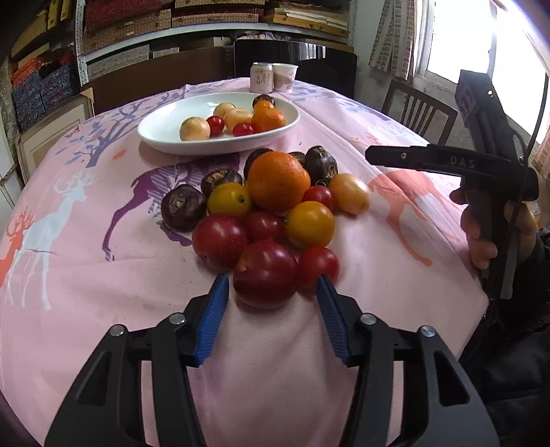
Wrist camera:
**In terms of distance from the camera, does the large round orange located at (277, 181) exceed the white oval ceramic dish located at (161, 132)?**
no

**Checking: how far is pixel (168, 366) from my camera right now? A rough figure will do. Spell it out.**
five centimetres

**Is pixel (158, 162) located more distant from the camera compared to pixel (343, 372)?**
yes

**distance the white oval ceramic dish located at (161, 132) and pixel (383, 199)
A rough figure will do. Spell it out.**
thirty-three centimetres

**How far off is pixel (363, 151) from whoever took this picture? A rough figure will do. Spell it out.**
twenty-eight centimetres

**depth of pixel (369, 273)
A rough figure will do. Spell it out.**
fifteen centimetres

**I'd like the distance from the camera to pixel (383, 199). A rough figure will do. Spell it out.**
twenty-one centimetres

